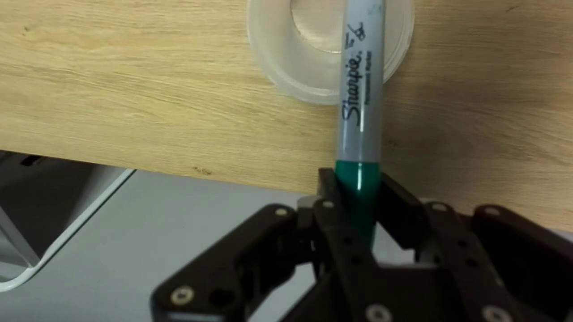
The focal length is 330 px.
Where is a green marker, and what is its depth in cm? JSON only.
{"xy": [357, 169], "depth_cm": 14.8}
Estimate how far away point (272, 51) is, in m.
0.266
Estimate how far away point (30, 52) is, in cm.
38.8
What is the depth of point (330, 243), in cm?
9.9
